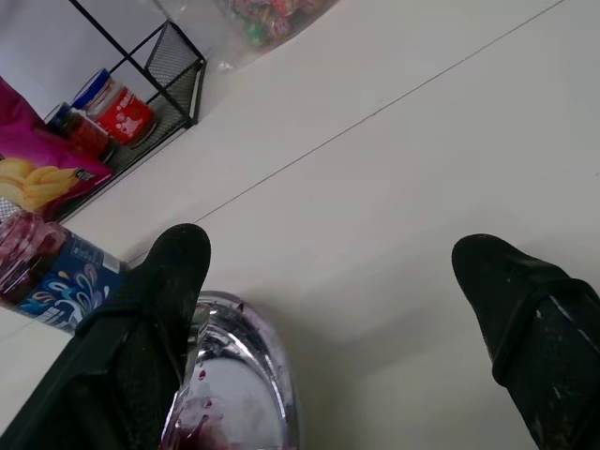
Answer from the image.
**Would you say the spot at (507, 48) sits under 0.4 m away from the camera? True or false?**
True.

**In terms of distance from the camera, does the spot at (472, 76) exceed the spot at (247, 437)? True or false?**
True.

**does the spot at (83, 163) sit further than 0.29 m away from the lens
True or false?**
True.

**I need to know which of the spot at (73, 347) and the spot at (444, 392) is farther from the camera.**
The spot at (444, 392).

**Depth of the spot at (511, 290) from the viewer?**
0.074 m.

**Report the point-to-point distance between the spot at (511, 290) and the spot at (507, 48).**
0.167 m.

